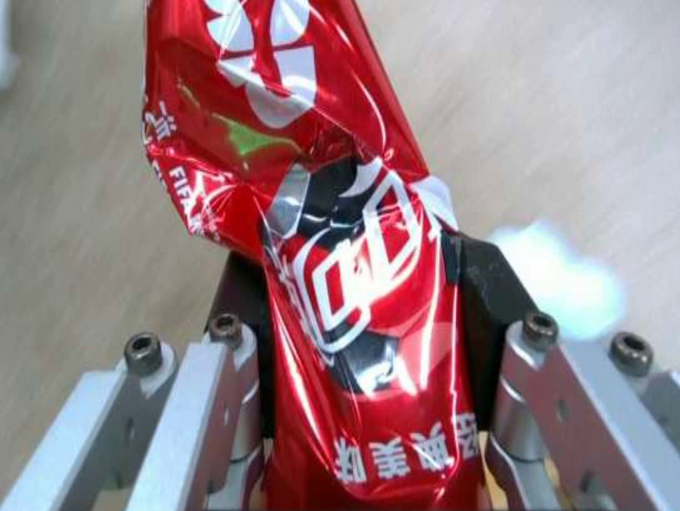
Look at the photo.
What distance is the spot at pixel x=56, y=390 from the camera at? about 0.27m
Estimate the distance between the camera and the spot at pixel x=38, y=131. about 0.38m
how about the spot at pixel x=95, y=134, is it farther than 0.3m from the camera
(Y/N) Y
I want the one farther from the camera, the spot at pixel x=14, y=334 or the spot at pixel x=63, y=30. the spot at pixel x=63, y=30
I'd like the distance from the camera to the spot at pixel x=649, y=255. about 0.47m
Any idea how far the spot at pixel x=14, y=334 is from the spot at pixel x=95, y=134? about 0.17m
Measure the straight-line distance from the spot at pixel x=58, y=70 to the spot at pixel x=56, y=390. about 0.29m
What is the depth value of the spot at pixel x=58, y=70? about 0.42m
